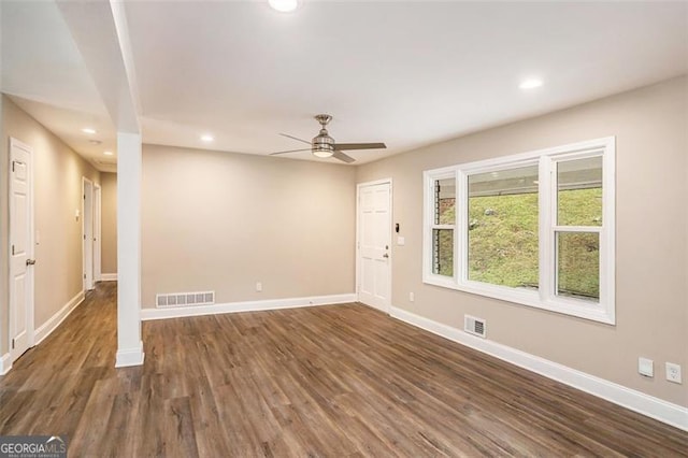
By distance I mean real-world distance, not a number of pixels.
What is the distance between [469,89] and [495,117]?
2.92 ft

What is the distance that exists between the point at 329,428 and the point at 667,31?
10.8 ft

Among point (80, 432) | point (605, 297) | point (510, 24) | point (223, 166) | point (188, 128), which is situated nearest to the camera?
point (510, 24)

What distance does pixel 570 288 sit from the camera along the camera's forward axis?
3.46 m

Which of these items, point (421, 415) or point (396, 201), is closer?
point (421, 415)

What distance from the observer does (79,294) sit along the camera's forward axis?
618 centimetres

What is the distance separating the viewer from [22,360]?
3.64 metres

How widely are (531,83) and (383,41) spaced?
1379 millimetres

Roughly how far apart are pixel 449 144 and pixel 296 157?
105 inches

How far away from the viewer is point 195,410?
2.78 m

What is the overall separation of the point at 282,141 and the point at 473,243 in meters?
2.90

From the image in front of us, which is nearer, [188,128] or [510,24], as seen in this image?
[510,24]

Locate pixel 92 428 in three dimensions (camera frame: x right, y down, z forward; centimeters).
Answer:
(-175, 139, 250)

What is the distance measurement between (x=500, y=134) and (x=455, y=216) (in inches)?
45.4

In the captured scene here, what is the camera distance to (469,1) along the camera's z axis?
1.85 meters

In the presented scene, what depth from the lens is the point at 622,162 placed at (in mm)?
3010

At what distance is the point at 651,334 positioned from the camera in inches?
111

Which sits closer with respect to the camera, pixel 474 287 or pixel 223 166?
pixel 474 287

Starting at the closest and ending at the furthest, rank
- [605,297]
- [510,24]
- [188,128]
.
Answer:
1. [510,24]
2. [605,297]
3. [188,128]

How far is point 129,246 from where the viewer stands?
3.63m

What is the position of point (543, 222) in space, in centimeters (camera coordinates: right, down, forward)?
(200, -7, 360)

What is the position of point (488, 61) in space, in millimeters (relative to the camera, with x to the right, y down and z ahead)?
(1014, -1173, 2516)

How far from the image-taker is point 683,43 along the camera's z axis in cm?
221
